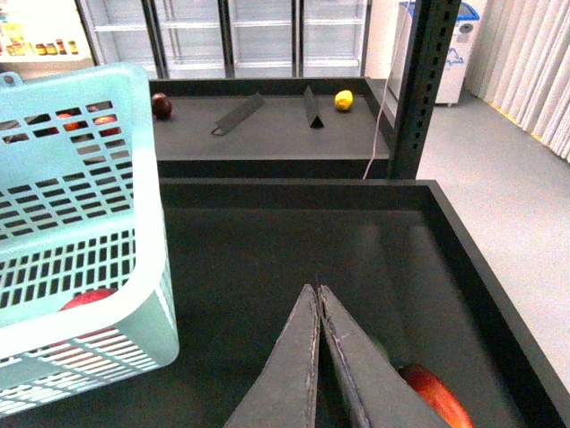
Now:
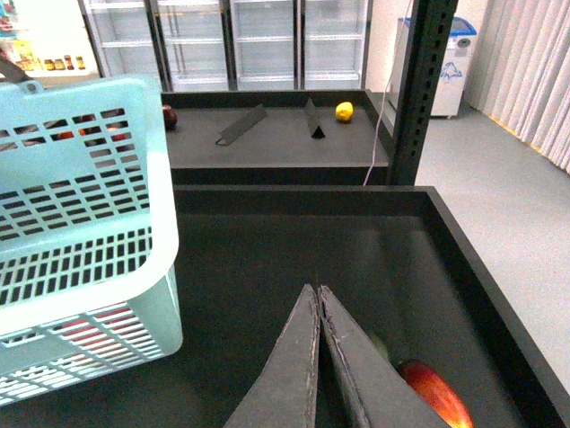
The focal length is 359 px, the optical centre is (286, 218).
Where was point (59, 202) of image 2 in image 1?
[48, 202]
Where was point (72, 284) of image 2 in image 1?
[63, 288]
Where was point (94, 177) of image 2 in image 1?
[83, 175]
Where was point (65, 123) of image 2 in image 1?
[49, 118]
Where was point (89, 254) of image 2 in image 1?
[81, 255]
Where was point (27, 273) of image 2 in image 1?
[16, 277]
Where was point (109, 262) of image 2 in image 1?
[101, 264]
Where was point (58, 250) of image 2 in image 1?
[49, 252]
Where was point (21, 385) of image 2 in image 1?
[5, 403]
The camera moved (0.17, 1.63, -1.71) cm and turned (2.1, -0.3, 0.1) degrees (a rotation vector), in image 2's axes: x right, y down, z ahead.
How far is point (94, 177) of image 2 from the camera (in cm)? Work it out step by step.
Same point in image 1: (83, 175)
Lens distortion: small
Corrected for the turn = (83, 175) rotated by (-2.1, 0.3, -0.1) degrees = (86, 189)
Parallax in y = 189 - 177 = 12 px
Pixels from centre = 189 - 218 = -29 px
Depth = (focal length * move down - pixels from centre * move ahead) / parallax = (359 * 1.63 - (-29) * (-1.71)) / 12 = (585.17 - 49.59) / 12 = 535.58 / 12 = 44.6 cm
